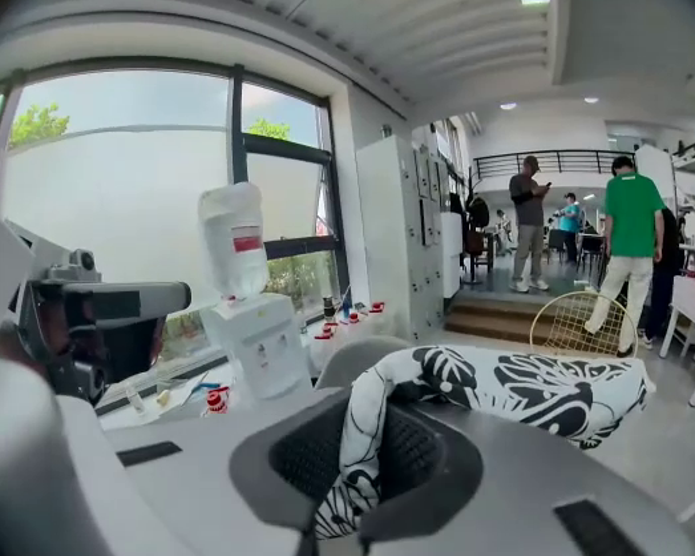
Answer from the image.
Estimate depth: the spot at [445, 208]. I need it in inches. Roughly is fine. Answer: 85
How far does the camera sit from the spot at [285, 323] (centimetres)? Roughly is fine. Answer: 88
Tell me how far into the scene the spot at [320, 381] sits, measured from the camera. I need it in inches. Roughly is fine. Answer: 19
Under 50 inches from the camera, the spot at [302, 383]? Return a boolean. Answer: True
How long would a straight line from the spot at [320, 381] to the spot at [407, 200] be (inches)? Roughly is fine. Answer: 56
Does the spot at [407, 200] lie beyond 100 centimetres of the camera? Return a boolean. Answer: True
